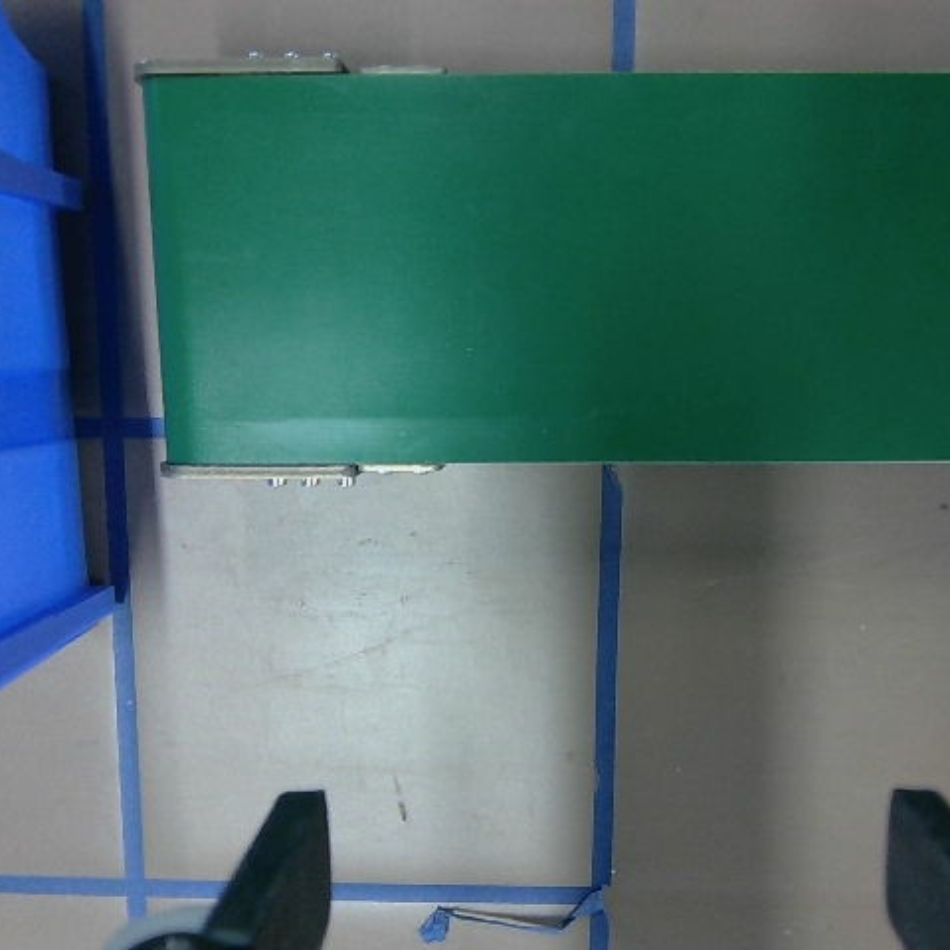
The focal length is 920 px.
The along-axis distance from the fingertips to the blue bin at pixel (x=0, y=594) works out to 0.208 meters.
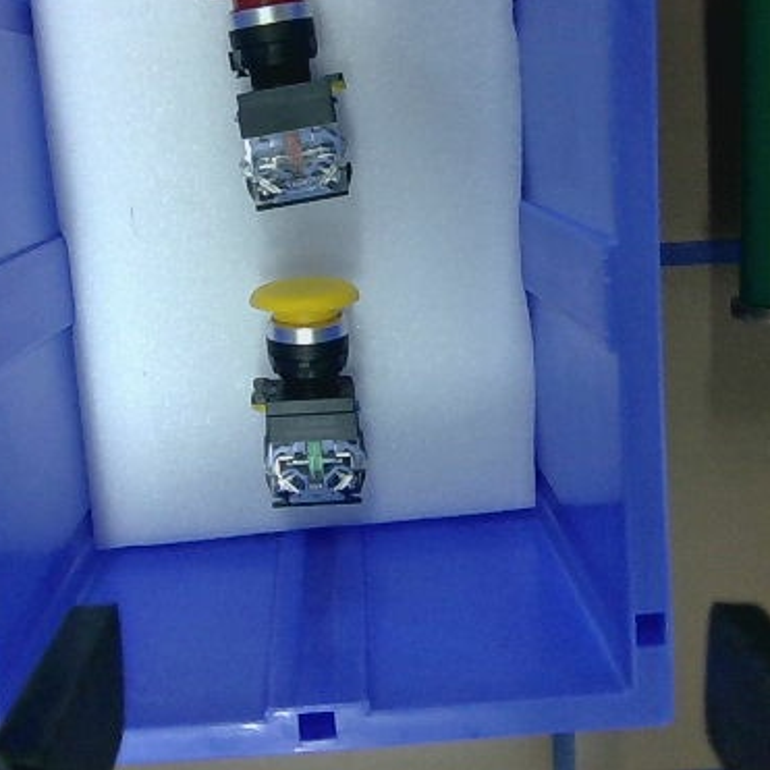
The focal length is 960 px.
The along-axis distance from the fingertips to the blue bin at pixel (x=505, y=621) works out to 0.139 meters.
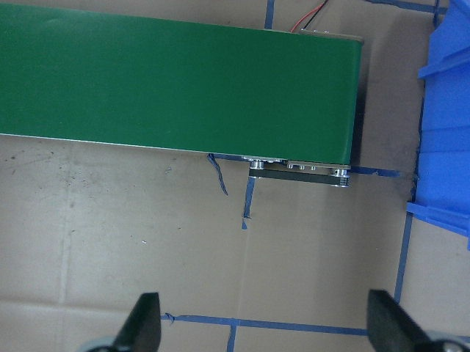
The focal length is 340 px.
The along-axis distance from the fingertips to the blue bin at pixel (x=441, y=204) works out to 0.270 meters.
